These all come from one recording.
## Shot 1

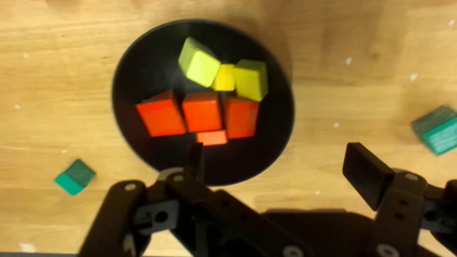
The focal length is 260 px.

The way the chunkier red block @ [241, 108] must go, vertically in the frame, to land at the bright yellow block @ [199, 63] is up.
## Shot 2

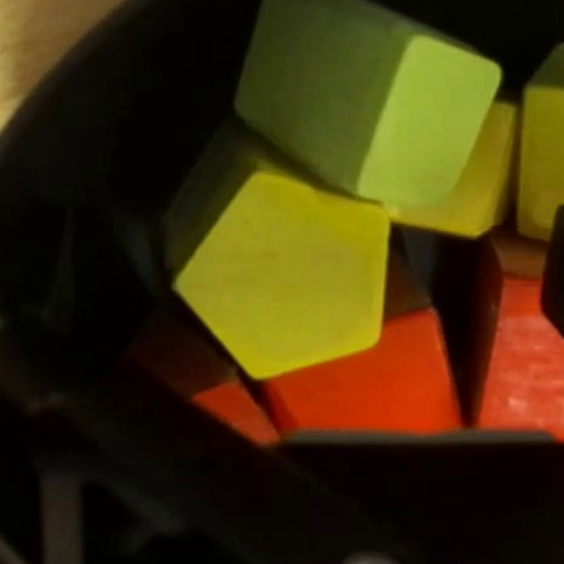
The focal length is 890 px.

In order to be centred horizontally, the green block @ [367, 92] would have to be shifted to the left.
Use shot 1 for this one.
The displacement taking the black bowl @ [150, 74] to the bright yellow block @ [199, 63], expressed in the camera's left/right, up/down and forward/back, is 2.2 inches right, 0.1 inches up and 1.4 inches back.
